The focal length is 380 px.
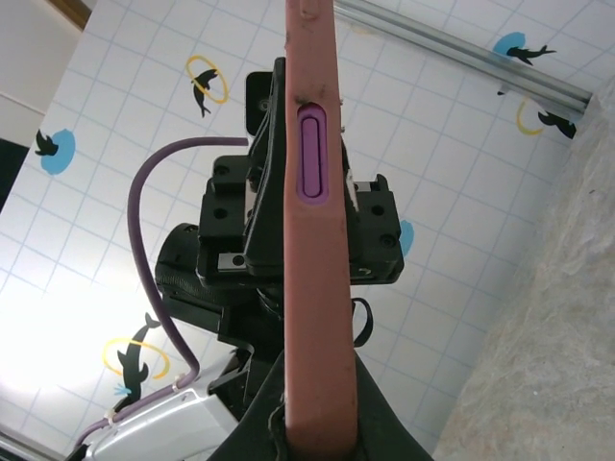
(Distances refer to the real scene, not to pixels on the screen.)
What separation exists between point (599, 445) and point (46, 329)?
885 millimetres

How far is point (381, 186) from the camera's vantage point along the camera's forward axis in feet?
0.70

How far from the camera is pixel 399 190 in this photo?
716 mm

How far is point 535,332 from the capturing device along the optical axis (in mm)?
506

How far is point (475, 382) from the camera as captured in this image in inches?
23.57

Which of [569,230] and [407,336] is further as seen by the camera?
[407,336]

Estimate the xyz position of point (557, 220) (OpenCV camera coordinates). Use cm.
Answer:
(38.0, -1.6, 57.4)

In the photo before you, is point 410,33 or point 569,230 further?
point 410,33

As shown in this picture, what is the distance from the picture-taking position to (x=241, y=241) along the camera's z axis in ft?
0.61

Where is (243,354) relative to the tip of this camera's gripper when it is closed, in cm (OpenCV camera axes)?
(-5.6, 6.4, 20.5)

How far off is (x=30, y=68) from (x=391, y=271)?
2334 millimetres

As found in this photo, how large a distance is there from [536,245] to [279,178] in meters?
0.60

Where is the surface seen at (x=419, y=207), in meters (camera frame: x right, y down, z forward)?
(0.205, -0.044, 0.712)

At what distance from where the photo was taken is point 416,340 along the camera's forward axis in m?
0.70

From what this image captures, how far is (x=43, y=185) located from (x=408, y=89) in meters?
0.75

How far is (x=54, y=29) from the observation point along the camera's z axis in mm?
1857

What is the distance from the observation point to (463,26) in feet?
2.16

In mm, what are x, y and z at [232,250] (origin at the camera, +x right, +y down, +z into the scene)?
(-40, 10, 190)

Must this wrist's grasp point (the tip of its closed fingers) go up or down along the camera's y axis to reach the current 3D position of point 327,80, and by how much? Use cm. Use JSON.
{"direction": "up", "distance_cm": 6.6}

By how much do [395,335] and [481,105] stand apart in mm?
469

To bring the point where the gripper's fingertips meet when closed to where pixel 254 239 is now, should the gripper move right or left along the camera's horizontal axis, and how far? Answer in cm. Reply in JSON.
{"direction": "left", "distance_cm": 2.6}

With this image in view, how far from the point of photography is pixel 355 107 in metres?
0.72

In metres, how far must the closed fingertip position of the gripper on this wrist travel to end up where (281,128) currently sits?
0.08

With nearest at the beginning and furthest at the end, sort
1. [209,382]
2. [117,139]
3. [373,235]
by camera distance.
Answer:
[373,235]
[209,382]
[117,139]

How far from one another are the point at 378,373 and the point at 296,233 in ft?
2.30

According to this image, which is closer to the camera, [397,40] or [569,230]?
[569,230]

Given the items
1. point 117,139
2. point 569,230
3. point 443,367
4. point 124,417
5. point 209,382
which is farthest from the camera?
point 117,139
